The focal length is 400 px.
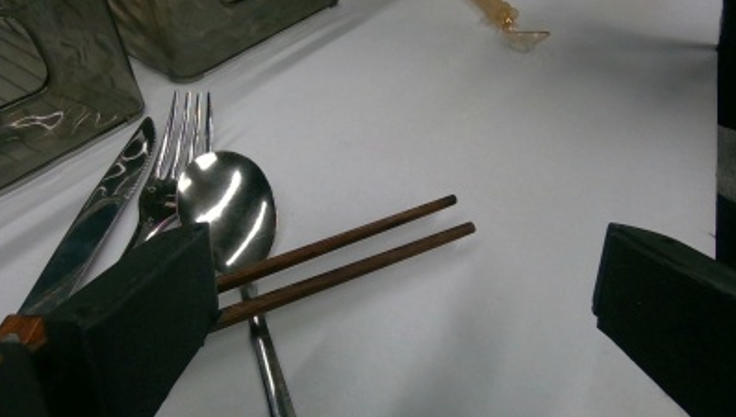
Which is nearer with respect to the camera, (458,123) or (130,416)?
(130,416)

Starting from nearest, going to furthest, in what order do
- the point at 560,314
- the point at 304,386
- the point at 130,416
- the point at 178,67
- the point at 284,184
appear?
the point at 130,416
the point at 304,386
the point at 560,314
the point at 284,184
the point at 178,67

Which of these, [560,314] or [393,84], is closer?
[560,314]

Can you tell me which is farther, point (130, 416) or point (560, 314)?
point (560, 314)

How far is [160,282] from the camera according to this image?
0.07 meters

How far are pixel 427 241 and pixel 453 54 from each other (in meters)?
0.17

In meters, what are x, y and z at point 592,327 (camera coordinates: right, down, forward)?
(0.085, 0.045, 0.150)

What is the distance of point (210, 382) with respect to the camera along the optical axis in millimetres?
123

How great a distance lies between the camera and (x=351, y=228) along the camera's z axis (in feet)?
0.55

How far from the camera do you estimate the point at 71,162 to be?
6.88 inches

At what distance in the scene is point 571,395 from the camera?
0.13 meters

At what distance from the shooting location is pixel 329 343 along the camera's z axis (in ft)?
0.45

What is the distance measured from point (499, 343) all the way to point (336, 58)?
0.19 m

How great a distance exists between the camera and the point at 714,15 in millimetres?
369

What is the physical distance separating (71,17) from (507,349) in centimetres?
20.2

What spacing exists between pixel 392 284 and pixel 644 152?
0.567 feet

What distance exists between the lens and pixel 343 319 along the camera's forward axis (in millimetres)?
142

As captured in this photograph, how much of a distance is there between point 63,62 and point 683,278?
204 mm

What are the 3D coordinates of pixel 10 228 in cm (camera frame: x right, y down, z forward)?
(-13.5, 0.8, 15.1)

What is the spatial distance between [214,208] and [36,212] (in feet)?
0.24

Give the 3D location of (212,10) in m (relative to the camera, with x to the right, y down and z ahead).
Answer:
(-0.081, -0.103, 0.209)

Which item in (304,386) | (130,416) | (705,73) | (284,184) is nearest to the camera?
(130,416)

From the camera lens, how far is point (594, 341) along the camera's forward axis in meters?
0.15
